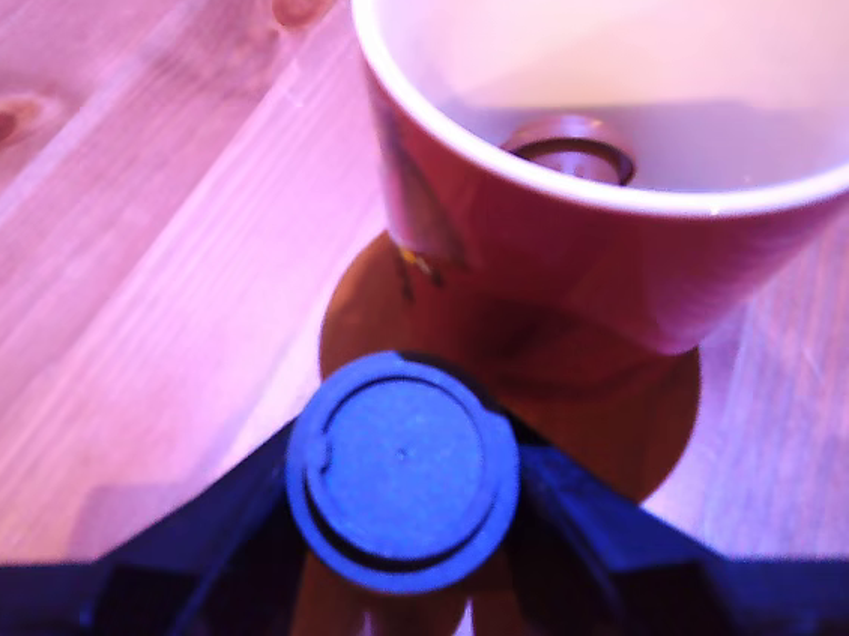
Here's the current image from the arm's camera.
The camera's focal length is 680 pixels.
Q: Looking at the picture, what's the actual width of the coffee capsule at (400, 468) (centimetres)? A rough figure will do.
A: About 3 cm
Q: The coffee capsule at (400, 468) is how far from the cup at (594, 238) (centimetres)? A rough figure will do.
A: About 4 cm
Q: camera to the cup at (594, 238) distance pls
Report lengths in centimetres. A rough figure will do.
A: About 8 cm
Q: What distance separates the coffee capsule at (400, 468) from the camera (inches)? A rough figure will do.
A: About 4 in
